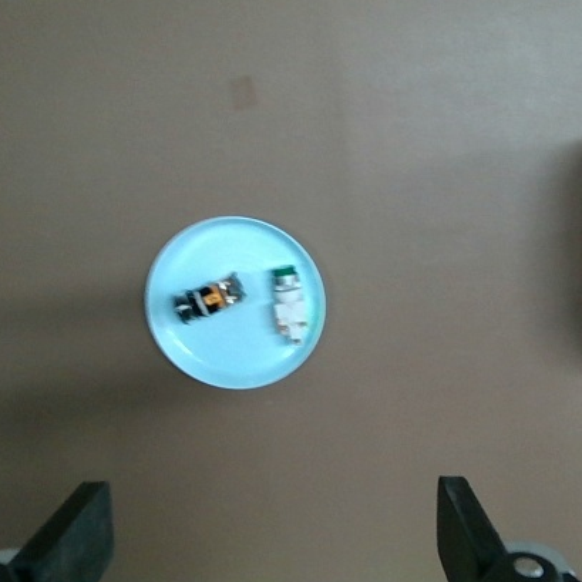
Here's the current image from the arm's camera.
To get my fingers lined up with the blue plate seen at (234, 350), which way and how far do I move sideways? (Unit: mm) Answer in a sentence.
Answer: Taken left-right from the claw, the blue plate is located 77 millimeters left.
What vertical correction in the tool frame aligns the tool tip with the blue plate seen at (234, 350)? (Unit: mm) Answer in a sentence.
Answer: In gripper coordinates, the vertical correction needed to align with the blue plate seen at (234, 350) is 52 millimeters down.
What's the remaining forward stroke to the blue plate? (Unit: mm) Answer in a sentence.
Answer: Depth-wise, along the approach, the blue plate lies in front of the fingers by 434 millimeters.
